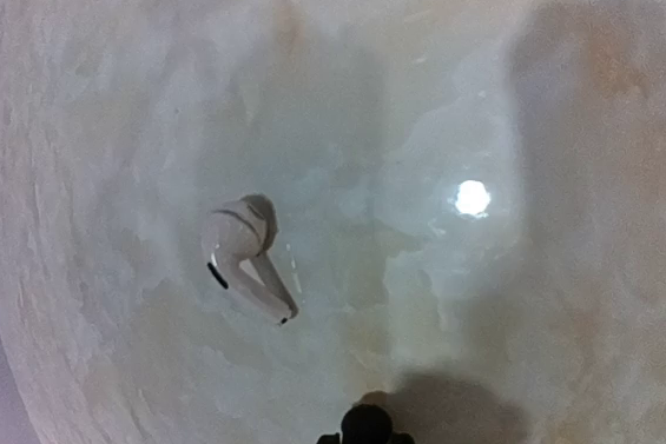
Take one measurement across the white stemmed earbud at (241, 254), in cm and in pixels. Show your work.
Actual span ≈ 2.7 cm
Edges: (226, 202), (257, 307)
Apparent span = √((257 − 226)² + (307 − 202)²) = 109 px
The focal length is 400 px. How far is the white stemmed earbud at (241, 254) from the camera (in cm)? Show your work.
Depth = focal length × actual span ÷ apparent span = 400 × 2.7 ÷ 109 = 9.9 cm
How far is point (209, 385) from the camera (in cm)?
12.5
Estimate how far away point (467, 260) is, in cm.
8.2
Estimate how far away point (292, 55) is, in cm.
8.8
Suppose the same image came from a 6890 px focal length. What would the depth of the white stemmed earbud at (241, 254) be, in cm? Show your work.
Depth = focal length × actual span ÷ apparent span = 6890 × 2.7 ÷ 109 = 170.7 cm
